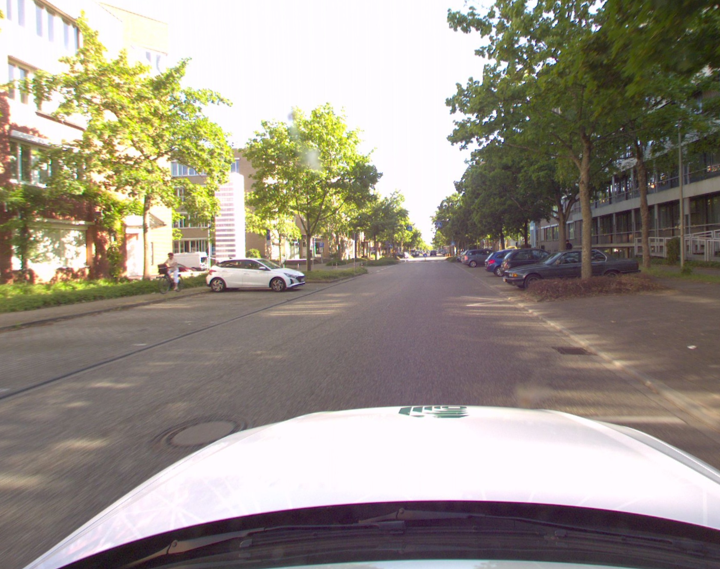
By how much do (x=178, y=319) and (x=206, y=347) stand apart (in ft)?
13.5

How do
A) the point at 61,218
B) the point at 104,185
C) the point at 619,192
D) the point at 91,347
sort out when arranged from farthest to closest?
1. the point at 619,192
2. the point at 61,218
3. the point at 104,185
4. the point at 91,347

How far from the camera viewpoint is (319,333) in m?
8.27

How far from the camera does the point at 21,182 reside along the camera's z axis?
2048 centimetres

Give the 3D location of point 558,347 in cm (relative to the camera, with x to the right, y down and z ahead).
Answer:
(318, 101, 629)

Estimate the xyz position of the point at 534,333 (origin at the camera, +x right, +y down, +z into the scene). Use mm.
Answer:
(3259, 907, 7354)

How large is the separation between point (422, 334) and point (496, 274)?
16339 mm

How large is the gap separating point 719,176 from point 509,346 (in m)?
25.3

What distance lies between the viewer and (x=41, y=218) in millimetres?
21315

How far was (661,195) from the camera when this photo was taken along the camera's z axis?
27510mm

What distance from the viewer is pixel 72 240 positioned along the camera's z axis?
75.7 ft

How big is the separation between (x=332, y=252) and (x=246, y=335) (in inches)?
2501

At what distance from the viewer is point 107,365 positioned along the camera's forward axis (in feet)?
23.4

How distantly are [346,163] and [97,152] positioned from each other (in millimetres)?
10978

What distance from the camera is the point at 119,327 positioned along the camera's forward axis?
35.0ft

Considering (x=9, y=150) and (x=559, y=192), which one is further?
(x=559, y=192)

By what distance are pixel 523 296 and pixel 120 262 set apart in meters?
21.1

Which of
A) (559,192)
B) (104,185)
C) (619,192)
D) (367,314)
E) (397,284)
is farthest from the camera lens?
(619,192)

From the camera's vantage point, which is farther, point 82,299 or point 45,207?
point 45,207

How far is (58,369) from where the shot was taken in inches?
271

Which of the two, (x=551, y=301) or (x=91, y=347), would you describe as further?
(x=551, y=301)

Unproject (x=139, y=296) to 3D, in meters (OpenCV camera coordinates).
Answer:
(-8.60, 0.41, 18.52)

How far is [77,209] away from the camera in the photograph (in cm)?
2303
